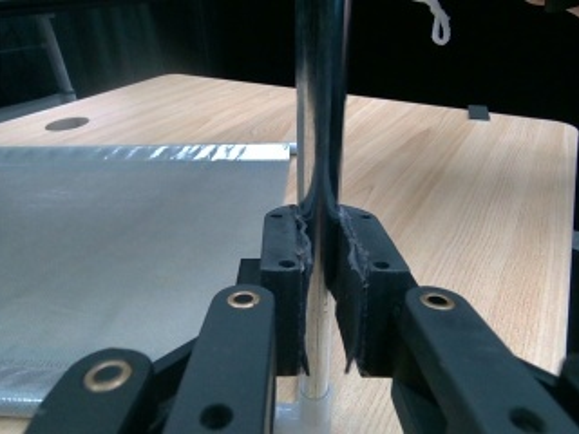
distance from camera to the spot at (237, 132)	42.4 cm
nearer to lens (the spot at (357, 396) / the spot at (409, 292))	the spot at (409, 292)
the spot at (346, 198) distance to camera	30.0 cm
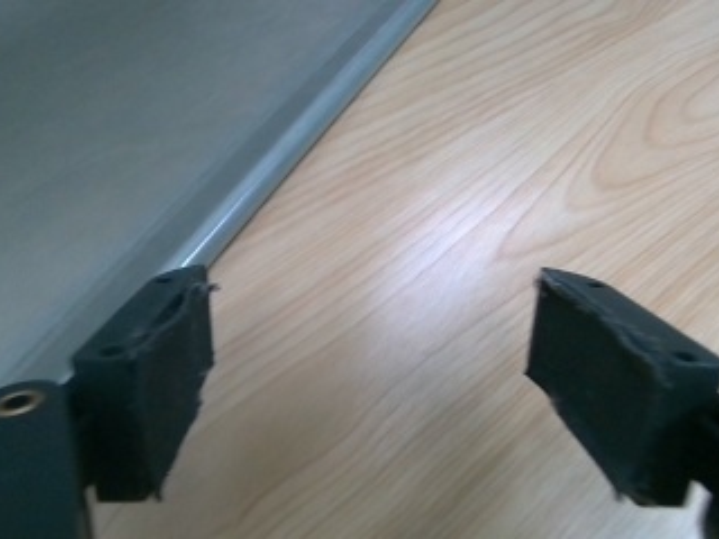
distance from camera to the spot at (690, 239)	14.2 cm
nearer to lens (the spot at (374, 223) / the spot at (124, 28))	the spot at (374, 223)
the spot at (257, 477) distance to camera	10.7 cm
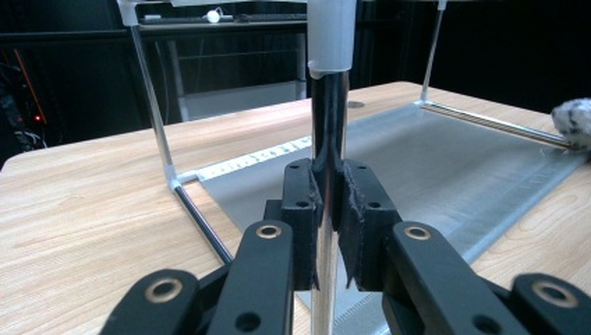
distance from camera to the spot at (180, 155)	41.3 cm
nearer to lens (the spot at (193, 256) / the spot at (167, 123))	the spot at (193, 256)
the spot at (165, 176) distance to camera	34.0 cm
